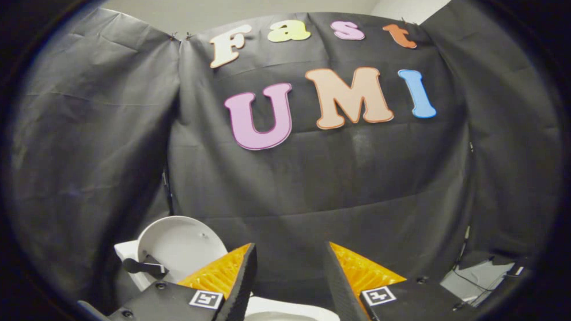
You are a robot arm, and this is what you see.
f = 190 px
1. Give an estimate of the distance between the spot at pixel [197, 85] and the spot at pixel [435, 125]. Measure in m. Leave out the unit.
1.17
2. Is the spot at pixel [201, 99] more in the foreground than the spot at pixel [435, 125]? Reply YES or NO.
NO
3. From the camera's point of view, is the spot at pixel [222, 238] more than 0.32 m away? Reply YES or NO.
YES
